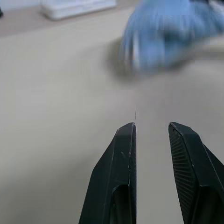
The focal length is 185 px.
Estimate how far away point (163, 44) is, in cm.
25.0
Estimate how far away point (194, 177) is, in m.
0.061
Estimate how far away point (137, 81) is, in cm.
24.4
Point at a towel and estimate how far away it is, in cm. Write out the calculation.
Location: (172, 33)
Endpoints: (122, 35), (217, 35)
Size in the image = 217 - 122 = 95 px
Real size ~ 13.1 cm
Depth = focal length * real size / size in the image = 185 * 13.1 / 95 = 25.5 cm
